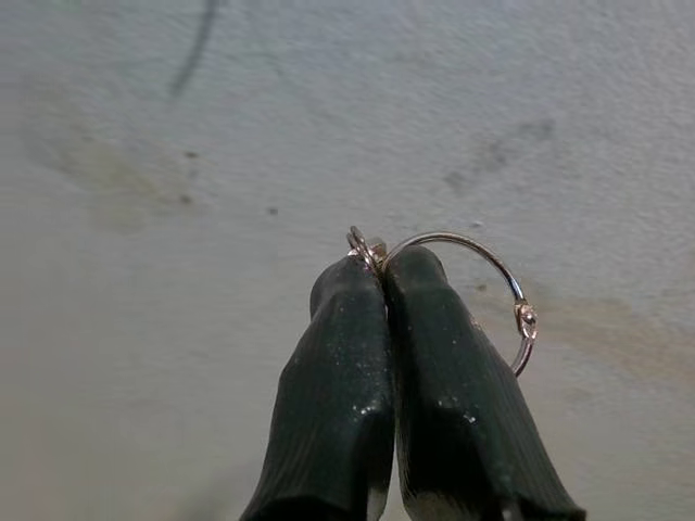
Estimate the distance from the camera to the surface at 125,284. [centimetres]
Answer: 28.6
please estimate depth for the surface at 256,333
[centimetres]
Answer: 26.6
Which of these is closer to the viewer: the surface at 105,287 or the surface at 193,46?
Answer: surface at 193,46
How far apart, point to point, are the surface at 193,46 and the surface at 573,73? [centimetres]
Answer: 16.4
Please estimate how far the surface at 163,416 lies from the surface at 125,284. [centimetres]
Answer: 11.1
